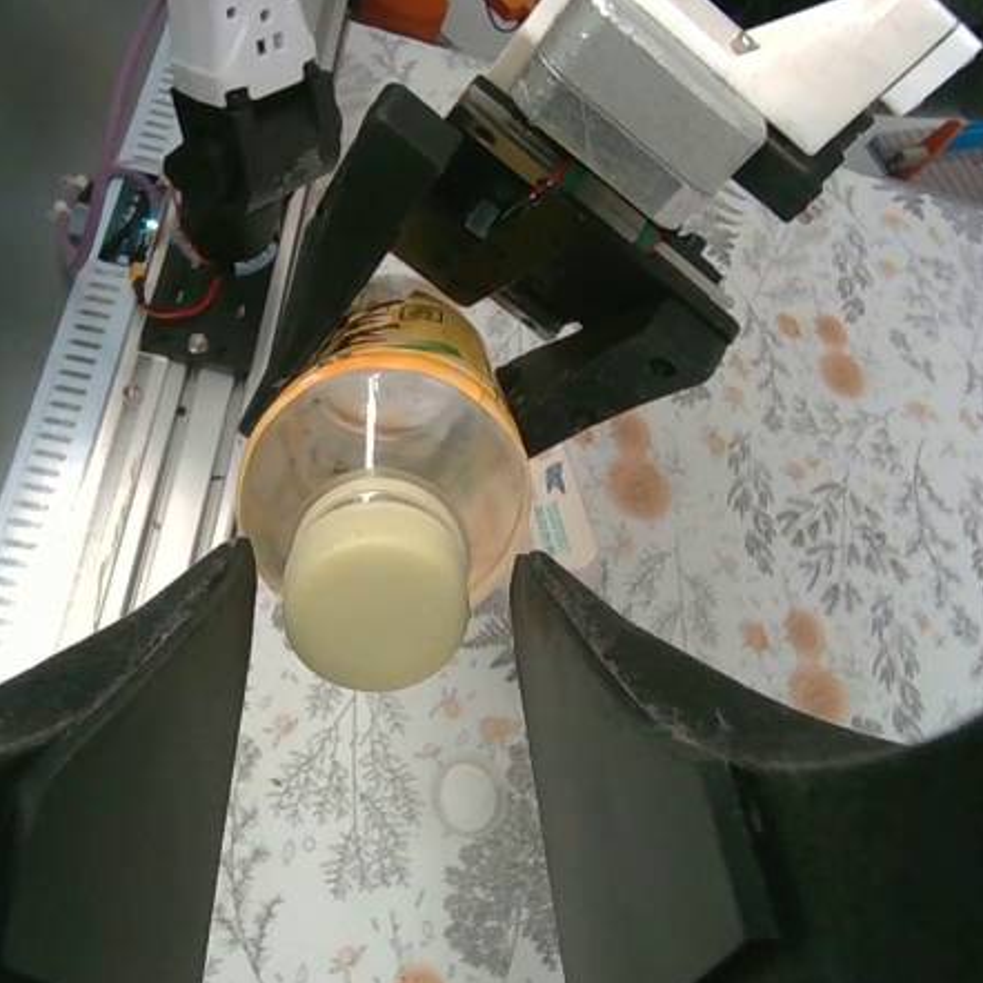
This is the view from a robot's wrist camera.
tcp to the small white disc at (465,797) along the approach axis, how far Roughly 8.5 centimetres
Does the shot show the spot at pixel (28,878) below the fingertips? Yes
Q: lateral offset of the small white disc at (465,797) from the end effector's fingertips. Right by 4.2 centimetres
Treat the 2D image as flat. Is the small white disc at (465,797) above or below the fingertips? Below
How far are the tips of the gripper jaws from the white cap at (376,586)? Roughly 1.4 centimetres
